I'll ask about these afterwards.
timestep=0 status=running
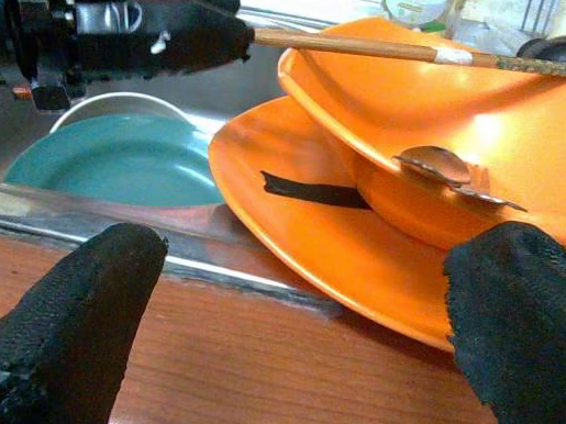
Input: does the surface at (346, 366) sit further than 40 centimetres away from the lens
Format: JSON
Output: {"answer": false}
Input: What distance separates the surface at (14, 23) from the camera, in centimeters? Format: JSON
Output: {"answer_cm": 14.8}
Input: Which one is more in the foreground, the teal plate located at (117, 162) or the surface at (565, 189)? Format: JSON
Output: {"answer": "surface at (565, 189)"}
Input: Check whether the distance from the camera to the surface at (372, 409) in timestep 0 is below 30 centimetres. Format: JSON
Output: {"answer": true}
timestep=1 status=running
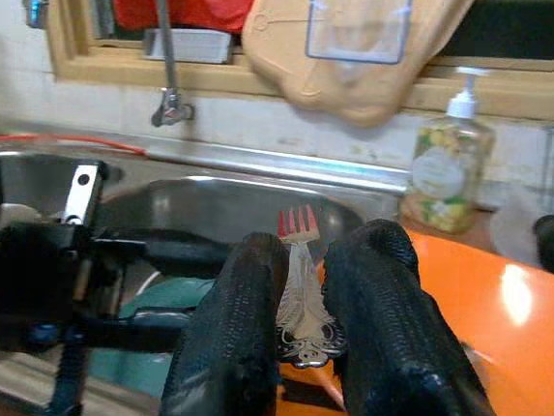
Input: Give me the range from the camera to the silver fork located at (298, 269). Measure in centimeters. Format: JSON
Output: {"answer_cm": 12.0}
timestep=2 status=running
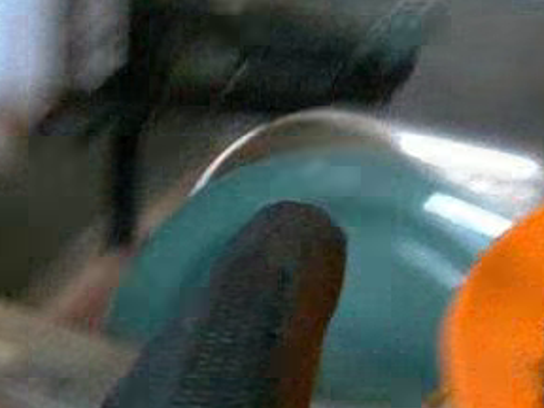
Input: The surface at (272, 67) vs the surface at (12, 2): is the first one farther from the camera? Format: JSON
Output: {"answer": true}
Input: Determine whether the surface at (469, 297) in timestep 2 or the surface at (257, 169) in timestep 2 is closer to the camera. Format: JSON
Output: {"answer": "surface at (469, 297) in timestep 2"}
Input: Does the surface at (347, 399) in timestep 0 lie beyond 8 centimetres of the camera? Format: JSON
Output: {"answer": true}
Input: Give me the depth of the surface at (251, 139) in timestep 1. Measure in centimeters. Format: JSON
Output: {"answer_cm": 66.1}
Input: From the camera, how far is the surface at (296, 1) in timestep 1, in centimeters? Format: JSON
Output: {"answer_cm": 56.8}
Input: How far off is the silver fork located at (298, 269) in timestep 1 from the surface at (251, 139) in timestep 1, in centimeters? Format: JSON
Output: {"answer_cm": 56.0}
